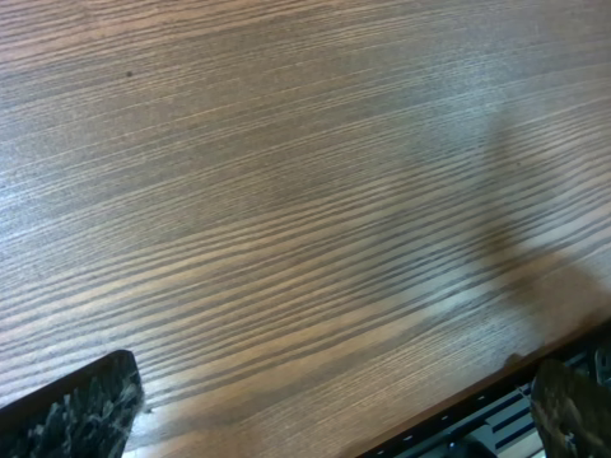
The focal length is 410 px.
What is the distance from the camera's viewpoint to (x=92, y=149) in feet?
0.86

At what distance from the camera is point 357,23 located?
290 millimetres

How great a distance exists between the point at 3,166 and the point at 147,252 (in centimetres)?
9.2

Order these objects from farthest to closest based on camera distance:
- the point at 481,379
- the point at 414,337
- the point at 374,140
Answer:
1. the point at 481,379
2. the point at 414,337
3. the point at 374,140

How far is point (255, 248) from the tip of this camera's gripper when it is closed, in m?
0.21

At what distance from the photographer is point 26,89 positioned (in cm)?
25.0

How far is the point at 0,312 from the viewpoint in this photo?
0.27 m

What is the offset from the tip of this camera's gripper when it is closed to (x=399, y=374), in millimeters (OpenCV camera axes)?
(74, 92, 256)

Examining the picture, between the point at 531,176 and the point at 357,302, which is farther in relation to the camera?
the point at 531,176

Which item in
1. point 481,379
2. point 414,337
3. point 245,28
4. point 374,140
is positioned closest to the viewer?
point 245,28

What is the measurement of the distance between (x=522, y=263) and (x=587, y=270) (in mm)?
86

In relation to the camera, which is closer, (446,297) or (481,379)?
(446,297)

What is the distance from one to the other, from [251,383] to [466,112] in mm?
272

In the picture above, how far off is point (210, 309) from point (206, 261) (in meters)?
0.04

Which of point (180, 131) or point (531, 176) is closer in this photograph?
point (180, 131)

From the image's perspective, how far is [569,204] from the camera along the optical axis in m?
0.37

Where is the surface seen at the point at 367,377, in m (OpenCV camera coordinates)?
(0.052, 0.125, 0.343)

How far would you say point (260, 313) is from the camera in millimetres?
309

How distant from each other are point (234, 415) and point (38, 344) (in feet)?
0.46

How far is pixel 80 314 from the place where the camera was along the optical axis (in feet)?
0.91

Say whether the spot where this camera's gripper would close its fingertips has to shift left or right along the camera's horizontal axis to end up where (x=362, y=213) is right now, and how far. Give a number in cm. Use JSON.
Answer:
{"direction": "right", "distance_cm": 3.6}

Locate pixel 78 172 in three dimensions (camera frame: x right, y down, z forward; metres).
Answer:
(-0.138, -0.035, 0.263)

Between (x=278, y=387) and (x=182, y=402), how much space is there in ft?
0.23

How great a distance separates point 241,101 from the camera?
0.917ft

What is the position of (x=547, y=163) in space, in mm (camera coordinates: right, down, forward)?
(219, -59, 353)

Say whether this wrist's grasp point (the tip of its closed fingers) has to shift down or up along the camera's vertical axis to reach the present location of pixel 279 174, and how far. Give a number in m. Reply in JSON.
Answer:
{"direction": "up", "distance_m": 0.072}

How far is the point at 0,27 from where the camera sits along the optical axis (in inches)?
9.52
